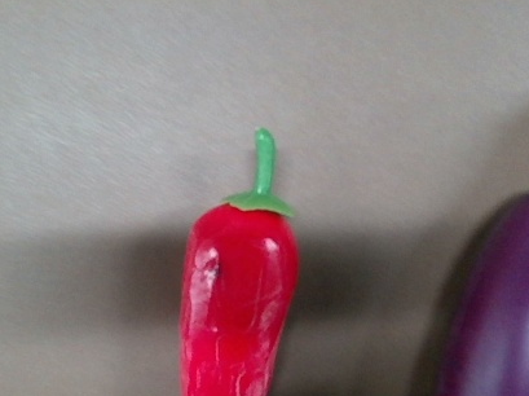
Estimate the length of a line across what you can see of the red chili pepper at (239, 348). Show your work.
Actual size ≈ 2.4 cm
Endpoints: (182, 342), (275, 353)
Size in pixels = √((275 - 182)² + (353 - 342)²) = 94 px
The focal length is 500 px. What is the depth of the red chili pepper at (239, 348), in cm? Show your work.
Depth = focal length · actual size / size in pixels = 500 · 2.4 / 94 = 12.8 cm
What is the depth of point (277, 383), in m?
0.159
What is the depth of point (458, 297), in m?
0.162
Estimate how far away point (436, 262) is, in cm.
16.0
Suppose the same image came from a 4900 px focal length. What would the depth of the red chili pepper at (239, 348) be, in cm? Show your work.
Depth = focal length · actual size / size in pixels = 4900 · 2.4 / 94 = 125.1 cm
